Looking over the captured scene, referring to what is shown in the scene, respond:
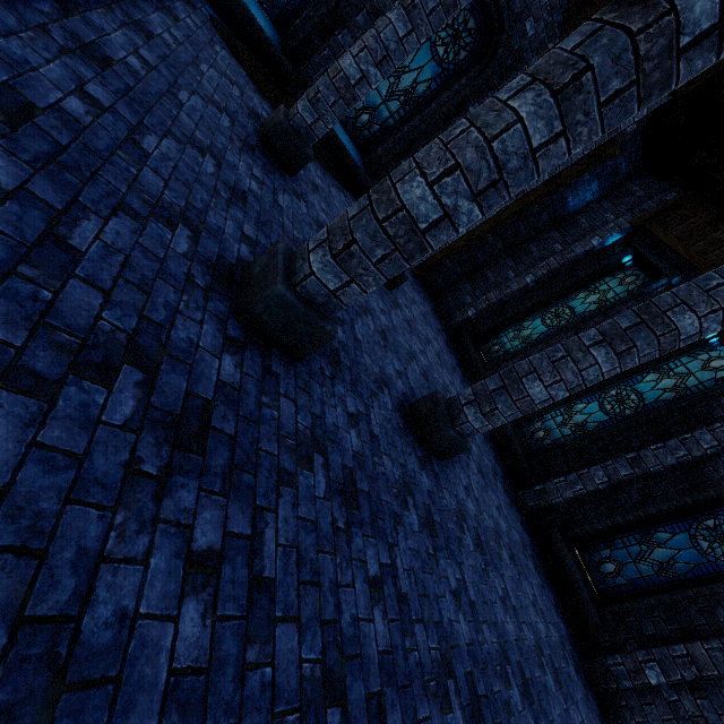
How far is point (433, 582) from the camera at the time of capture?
3484mm

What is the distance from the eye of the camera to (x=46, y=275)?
1796 mm

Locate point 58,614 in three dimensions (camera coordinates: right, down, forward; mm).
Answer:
(-1053, 876, 1255)

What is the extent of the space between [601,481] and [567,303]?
5.17 metres

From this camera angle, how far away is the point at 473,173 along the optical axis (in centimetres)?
232

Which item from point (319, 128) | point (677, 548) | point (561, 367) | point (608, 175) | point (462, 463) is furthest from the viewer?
point (608, 175)

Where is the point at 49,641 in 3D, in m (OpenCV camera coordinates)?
(-1.04, 0.93, 1.21)

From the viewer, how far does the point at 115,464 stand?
64.6 inches

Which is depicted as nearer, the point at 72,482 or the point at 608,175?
the point at 72,482

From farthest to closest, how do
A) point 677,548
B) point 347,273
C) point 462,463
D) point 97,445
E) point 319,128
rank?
point 677,548 → point 462,463 → point 319,128 → point 347,273 → point 97,445

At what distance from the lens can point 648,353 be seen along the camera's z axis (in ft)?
13.5

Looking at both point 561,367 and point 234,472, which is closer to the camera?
point 234,472

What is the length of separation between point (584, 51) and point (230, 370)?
2883 mm

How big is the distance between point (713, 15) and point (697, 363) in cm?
842

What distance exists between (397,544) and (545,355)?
291 centimetres

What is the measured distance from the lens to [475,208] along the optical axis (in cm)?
250

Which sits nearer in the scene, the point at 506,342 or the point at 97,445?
the point at 97,445

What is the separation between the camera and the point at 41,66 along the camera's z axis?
246cm

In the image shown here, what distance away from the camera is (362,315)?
5594 millimetres

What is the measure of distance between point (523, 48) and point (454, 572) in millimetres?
10535

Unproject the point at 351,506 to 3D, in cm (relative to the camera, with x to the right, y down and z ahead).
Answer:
(-9, 118, 297)

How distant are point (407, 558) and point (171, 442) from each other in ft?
7.91

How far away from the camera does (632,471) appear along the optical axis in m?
7.29
